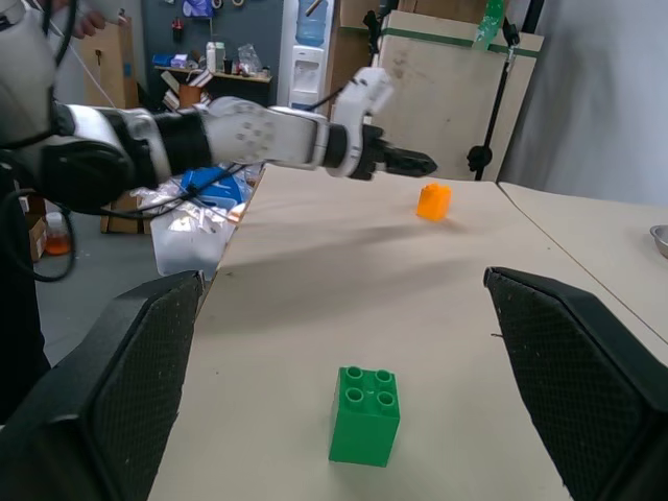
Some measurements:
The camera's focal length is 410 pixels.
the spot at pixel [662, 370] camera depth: 61 mm
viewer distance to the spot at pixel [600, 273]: 475 mm
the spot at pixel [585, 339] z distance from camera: 67 mm
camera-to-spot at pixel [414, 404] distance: 270 mm
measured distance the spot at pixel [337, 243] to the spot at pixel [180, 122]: 203 mm
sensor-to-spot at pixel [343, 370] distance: 222 mm
